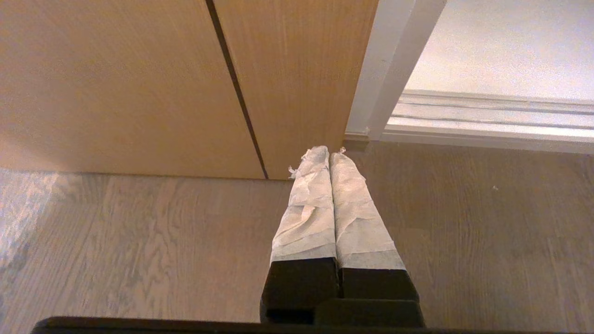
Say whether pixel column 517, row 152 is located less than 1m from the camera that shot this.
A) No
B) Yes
B
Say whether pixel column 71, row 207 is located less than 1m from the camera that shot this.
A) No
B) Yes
B
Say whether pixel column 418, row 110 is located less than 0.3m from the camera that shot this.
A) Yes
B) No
B
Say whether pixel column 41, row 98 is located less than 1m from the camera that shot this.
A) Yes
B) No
A
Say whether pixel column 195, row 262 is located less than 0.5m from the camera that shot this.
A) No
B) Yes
A
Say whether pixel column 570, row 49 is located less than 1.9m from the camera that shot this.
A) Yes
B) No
A
